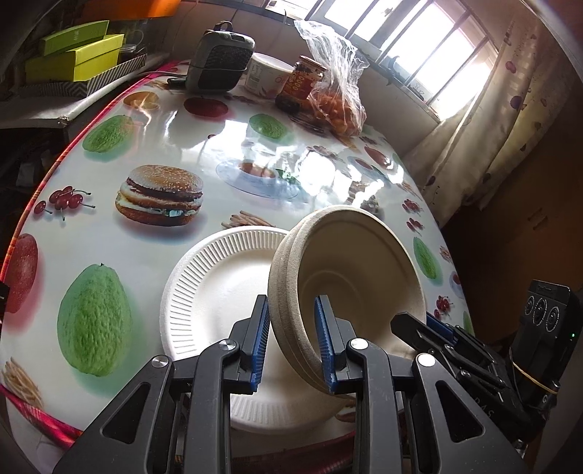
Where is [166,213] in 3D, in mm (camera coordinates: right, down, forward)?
(-119, -30, 191)

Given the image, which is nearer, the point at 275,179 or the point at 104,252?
the point at 104,252

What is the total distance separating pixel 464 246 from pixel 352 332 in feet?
3.762

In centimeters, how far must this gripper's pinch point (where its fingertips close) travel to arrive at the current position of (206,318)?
6.5

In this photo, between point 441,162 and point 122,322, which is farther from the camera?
point 441,162

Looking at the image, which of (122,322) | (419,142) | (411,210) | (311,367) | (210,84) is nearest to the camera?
(311,367)

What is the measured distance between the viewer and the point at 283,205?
26.7cm

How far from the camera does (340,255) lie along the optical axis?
175mm

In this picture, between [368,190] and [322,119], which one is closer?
[368,190]

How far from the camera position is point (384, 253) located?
0.175 meters

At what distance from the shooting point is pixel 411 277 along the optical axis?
0.547 feet

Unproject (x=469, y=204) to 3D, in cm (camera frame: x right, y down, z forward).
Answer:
(90.2, -20.3, 84.9)

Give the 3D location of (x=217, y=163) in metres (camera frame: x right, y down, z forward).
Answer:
(-0.089, -0.100, 0.255)

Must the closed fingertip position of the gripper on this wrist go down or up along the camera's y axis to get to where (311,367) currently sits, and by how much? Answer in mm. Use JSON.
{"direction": "down", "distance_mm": 22}

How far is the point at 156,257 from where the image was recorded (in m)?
0.167

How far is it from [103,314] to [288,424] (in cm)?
16.2

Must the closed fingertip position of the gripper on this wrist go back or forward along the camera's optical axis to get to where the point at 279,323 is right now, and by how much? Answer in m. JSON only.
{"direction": "back", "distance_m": 0.028}

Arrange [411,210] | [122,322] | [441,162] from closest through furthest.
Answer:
1. [122,322]
2. [411,210]
3. [441,162]

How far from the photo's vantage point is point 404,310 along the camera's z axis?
0.162 m

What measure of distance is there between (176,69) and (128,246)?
473 millimetres

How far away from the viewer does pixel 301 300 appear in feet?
0.519

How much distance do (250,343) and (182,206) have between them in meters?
0.172

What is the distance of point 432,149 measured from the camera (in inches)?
27.21

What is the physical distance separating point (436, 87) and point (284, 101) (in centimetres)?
67.8

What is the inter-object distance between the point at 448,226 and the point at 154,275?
1.250 metres

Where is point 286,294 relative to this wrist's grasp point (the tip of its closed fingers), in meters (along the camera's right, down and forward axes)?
(-0.001, -0.012, -0.029)

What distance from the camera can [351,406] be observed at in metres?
0.168
